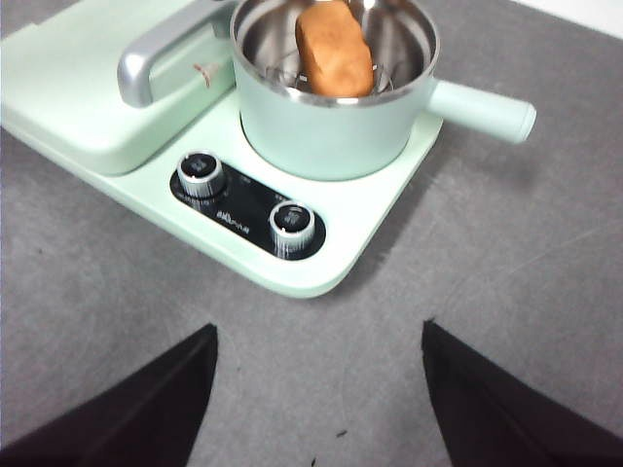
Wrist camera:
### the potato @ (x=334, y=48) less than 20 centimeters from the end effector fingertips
no

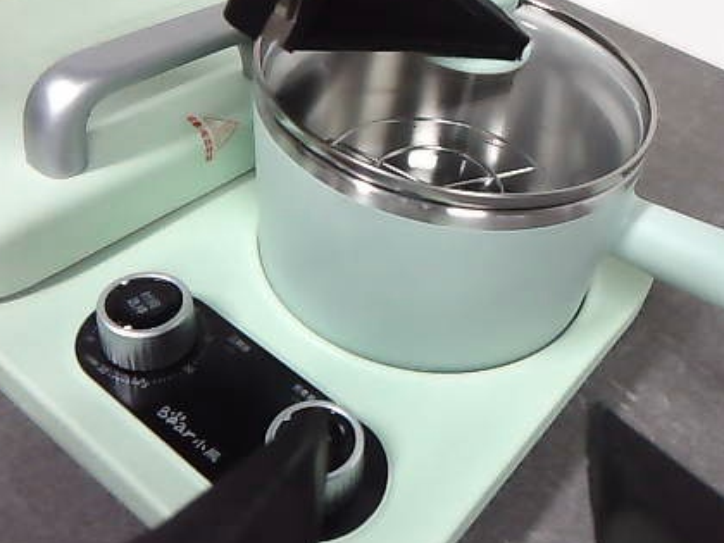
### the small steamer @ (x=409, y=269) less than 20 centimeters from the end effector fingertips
yes

